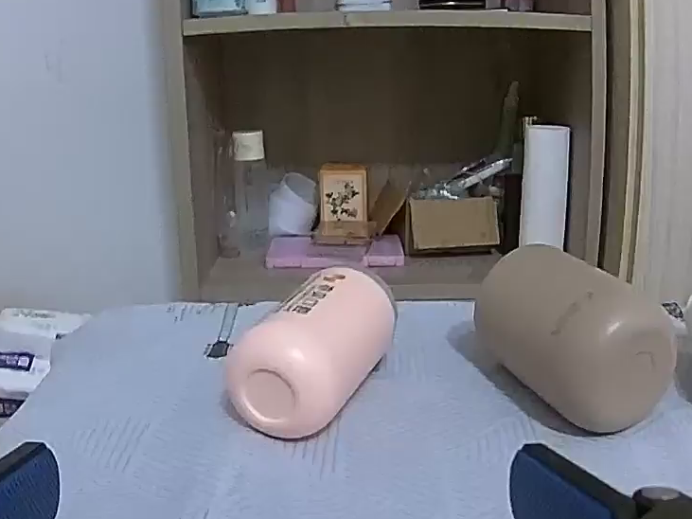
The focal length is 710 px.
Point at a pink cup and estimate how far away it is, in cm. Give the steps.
Position in the image: (307, 355)
Edge pixels: (276, 312), (353, 393)
Size in pixels = √((353 − 276)² + (393 − 312)²) = 112 px
Real size ≈ 5.6 cm
Depth = focal length × real size / size in pixels = 710 × 5.6 / 112 = 35.5 cm
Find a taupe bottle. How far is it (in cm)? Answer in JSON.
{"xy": [570, 330], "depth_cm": 31.9}
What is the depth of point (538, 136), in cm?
79.9
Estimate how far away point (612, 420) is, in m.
0.319
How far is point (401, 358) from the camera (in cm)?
43.4
